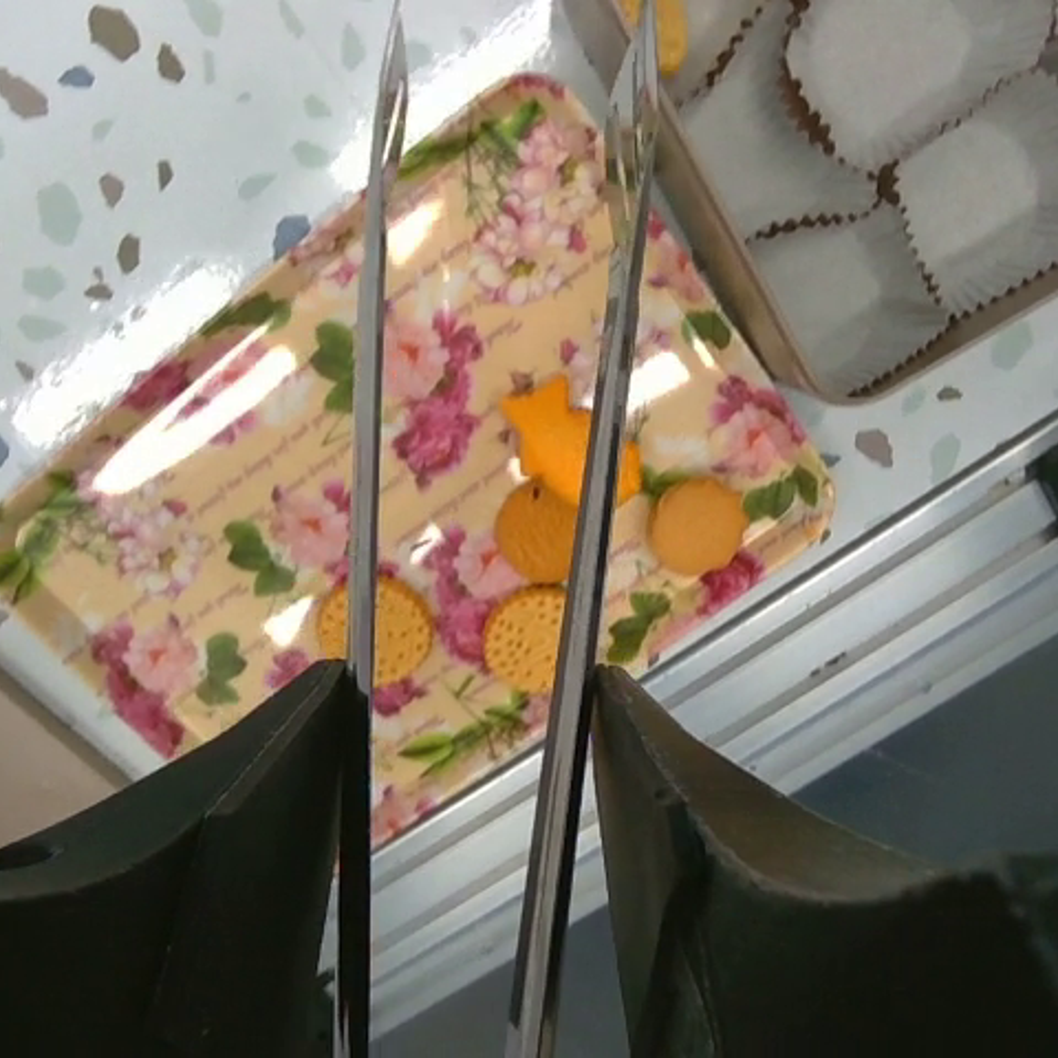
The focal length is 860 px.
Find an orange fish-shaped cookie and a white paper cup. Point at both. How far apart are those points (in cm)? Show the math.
Orange fish-shaped cookie: at (554, 430), depth ≈ 32.7 cm
White paper cup: at (999, 197), depth ≈ 31.7 cm
Offset across the image ≈ 18.7 cm
Depth offset = 32.7 - 31.7 = 1.0 cm
Straight-line distance = √(offset across the image² + depth offset²) = √(18.7² + 1.0²) = 18.7 cm
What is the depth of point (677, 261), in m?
0.314
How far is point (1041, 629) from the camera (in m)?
0.381
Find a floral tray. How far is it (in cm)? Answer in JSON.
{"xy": [173, 552], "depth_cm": 35.4}
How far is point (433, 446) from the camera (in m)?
0.343
